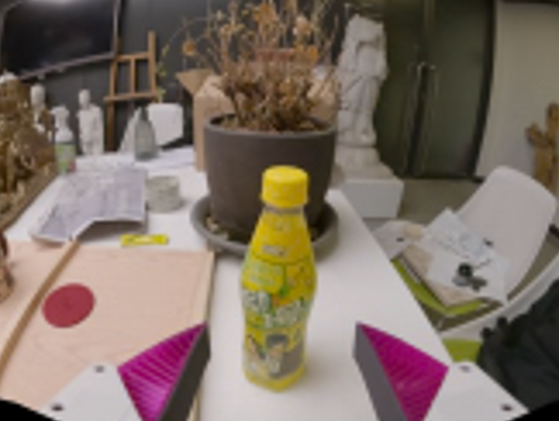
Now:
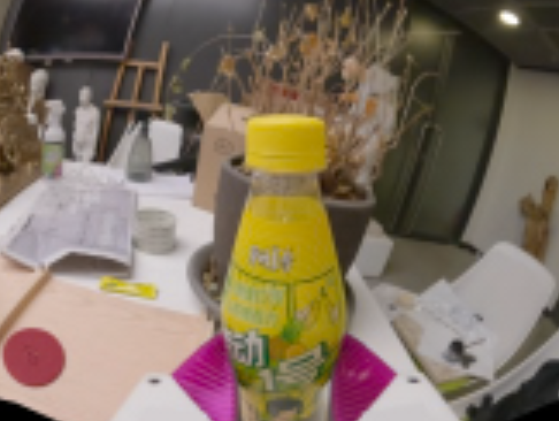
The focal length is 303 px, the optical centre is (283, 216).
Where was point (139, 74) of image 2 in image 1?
[132, 66]
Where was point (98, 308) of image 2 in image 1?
[120, 259]
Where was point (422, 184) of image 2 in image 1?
[427, 124]
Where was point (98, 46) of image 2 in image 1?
[86, 50]
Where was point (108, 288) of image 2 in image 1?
[127, 243]
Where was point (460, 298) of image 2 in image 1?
[467, 225]
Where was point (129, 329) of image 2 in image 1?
[146, 269]
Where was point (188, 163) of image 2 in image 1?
[189, 137]
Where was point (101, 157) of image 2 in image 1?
[111, 147]
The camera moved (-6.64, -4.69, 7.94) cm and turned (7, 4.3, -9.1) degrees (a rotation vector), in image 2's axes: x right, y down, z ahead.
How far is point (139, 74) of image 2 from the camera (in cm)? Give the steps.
Match in image 1: (132, 66)
Lens distortion: too large to triangulate
Depth by eye ≈ 201.8 cm
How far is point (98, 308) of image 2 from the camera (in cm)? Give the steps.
Match in image 1: (120, 259)
Lens distortion: too large to triangulate
Depth by eye ≈ 34.1 cm
